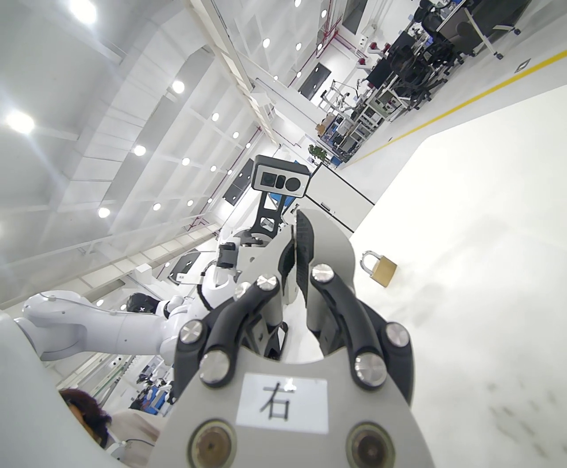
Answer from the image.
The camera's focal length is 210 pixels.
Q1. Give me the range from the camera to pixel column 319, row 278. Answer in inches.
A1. 3.3 inches.

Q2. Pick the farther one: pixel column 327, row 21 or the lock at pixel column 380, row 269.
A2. Pixel column 327, row 21.

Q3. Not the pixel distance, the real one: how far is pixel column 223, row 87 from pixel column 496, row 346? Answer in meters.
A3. 5.470 meters.

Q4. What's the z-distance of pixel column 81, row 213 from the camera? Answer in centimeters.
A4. 337.2 centimeters.

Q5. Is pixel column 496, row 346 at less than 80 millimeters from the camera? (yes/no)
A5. No.

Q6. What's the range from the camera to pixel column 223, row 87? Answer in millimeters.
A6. 4467 millimeters.

